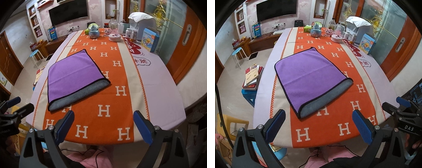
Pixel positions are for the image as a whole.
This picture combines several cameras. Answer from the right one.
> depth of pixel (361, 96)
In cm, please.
roughly 34.3 centimetres
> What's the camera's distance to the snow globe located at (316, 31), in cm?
roughly 57.6 centimetres
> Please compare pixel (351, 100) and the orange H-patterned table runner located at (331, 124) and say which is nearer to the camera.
the orange H-patterned table runner located at (331, 124)
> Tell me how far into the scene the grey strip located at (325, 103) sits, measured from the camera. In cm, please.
roughly 29.2 centimetres
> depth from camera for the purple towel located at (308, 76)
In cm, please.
roughly 36.1 centimetres
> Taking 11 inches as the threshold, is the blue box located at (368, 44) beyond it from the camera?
yep
